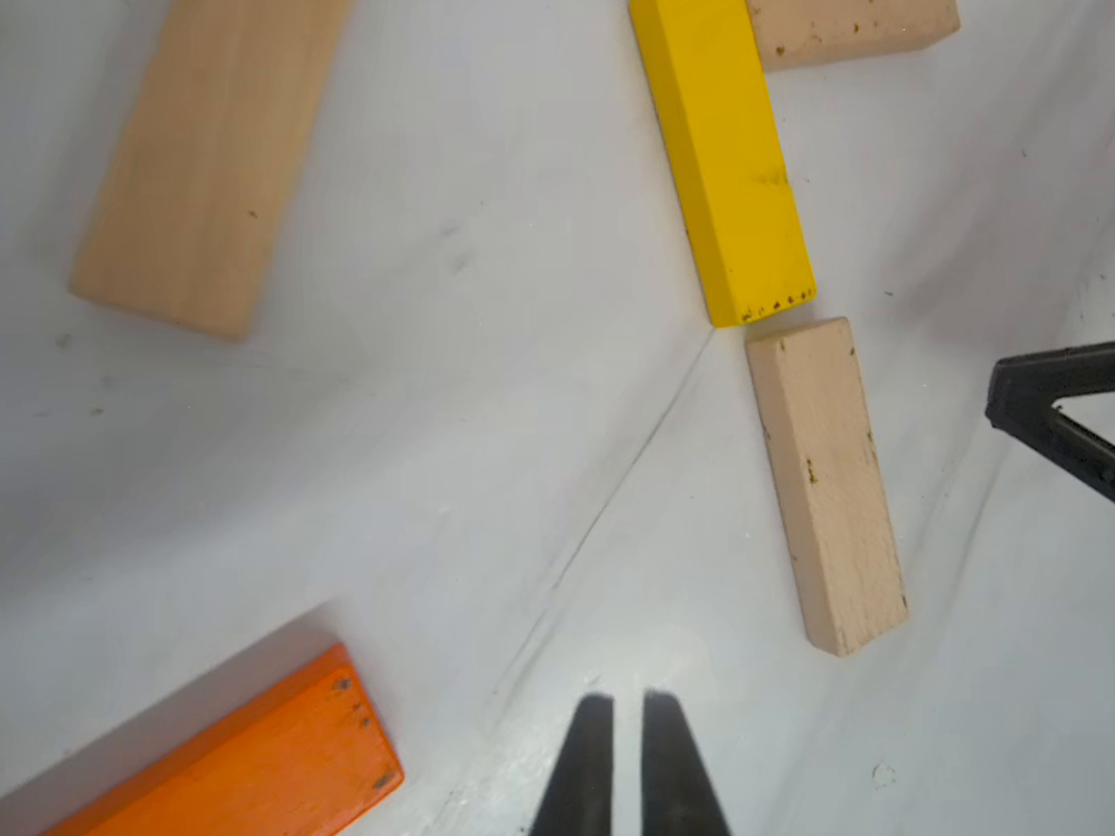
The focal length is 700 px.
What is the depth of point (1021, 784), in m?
0.256
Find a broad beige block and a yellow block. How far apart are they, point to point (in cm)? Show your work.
Broad beige block: pixel (815, 430), depth ≈ 19.9 cm
Yellow block: pixel (689, 14), depth ≈ 18.6 cm
Gap in the image plane ≈ 11.1 cm
Depth gap = 19.9 - 18.6 = 1.3 cm
Total distance = √(gap in the image plane² + depth gap²) = √(11.1² + 1.3²) = 11.2 cm
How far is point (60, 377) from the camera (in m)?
0.135
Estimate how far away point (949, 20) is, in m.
0.234
